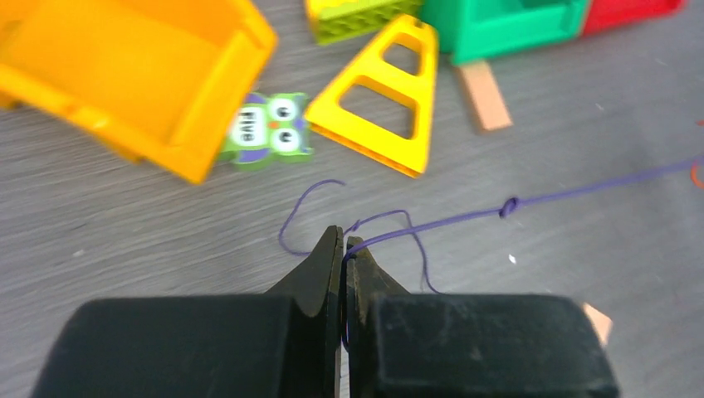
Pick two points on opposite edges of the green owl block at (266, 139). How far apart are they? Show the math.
Actual size ≈ 4.7 cm
Endpoints: (266, 98), (266, 164)
Size in the image = 164 - 98 = 66 px
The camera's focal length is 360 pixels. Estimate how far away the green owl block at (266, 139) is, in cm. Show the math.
Distance from the camera = focal length × actual size / size in the image = 360 × 4.7 / 66 = 25.6 cm
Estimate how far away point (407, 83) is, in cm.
27.9
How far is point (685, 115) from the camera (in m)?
0.342
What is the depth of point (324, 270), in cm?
9.9
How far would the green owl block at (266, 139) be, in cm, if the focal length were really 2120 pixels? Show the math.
Distance from the camera = focal length × actual size / size in the image = 2120 × 4.7 / 66 = 151.0 cm
